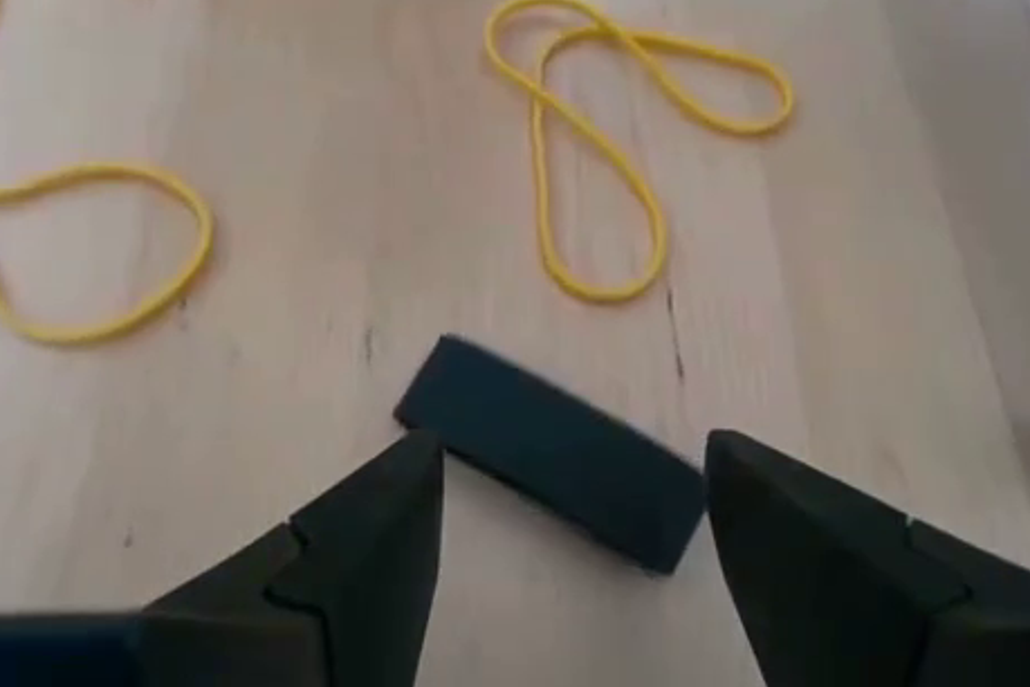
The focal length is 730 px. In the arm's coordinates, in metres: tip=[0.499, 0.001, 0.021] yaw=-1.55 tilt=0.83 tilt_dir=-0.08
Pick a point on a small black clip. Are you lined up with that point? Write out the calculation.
Small black clip: at (553, 459)
Spot straight below the gripper: (560, 503)
Gap right in the image ≈ -0.001 m
Gap up in the image ≈ 0.008 m
Image right, in the arm's axes = (cos(yaw), sin(yaw)) = (cos(-1.55), sin(-1.55)) = (0.021, -1.000)
Image up, in the arm's axes = (-sin(yaw), cos(yaw)) = (1.000, 0.021)
Move = gap right × image right + gap up × image up = -0.001 × (0.021, -1.000) + 0.008 × (1.000, 0.021) = (0.008, 0.001) m
Goal = tip + move = (0.499, 0.001) + (0.008, 0.001) = (0.507, 0.002) m
Length of the move = √(0.008² + 0.001²) = 0.008 m
Lined up (within 0.02 m)? 0.008 < 0.02, so yes
